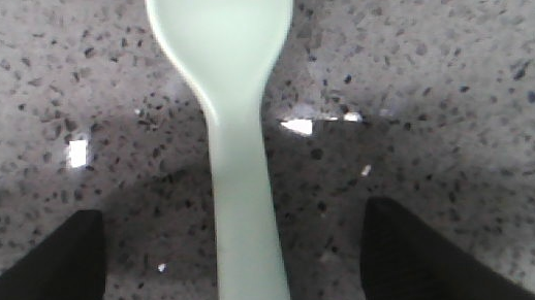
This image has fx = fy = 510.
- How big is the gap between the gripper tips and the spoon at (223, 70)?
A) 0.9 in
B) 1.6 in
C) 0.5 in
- B)
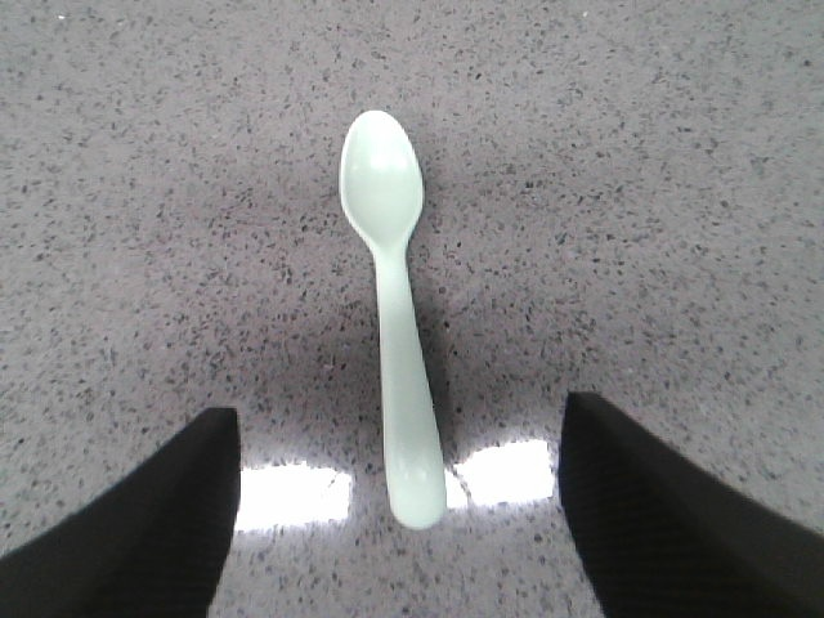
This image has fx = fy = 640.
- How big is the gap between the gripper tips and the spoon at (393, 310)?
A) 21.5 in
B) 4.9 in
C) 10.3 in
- B)
